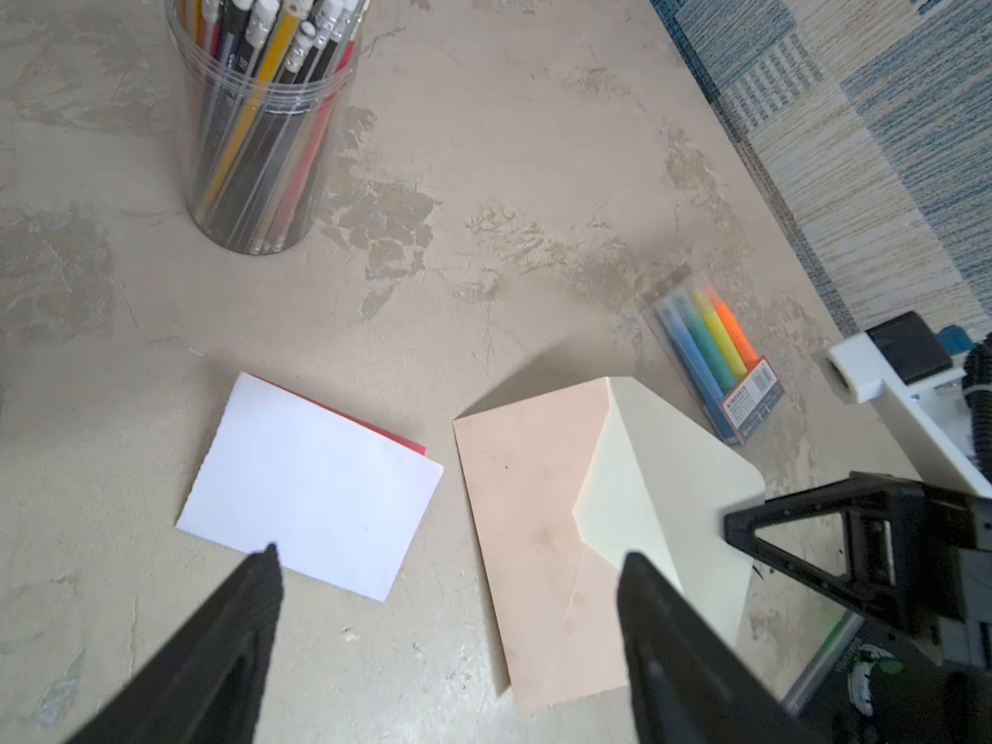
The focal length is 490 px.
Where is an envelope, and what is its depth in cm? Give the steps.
Location: (596, 476)
Edges: (486, 568), (763, 488)
Span in the image = √((763 - 486)² + (568 - 488)²) = 288 px
Actual span ≈ 17.4 cm
Depth = focal length × actual span / span in the image = 490 × 17.4 / 288 = 29.6 cm
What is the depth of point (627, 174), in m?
0.513
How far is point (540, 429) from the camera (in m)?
0.321
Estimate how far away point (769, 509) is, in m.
0.269
